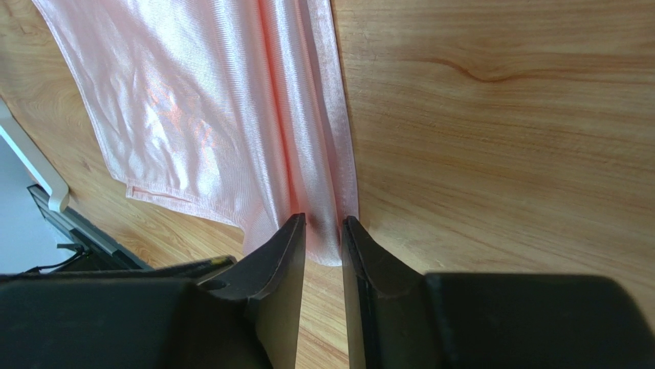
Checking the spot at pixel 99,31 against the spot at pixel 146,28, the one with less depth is the spot at pixel 146,28.
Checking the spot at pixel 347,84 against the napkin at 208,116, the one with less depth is the spot at pixel 347,84.
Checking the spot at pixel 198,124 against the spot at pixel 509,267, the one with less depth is the spot at pixel 509,267.
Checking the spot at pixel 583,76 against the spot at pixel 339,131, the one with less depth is the spot at pixel 583,76.
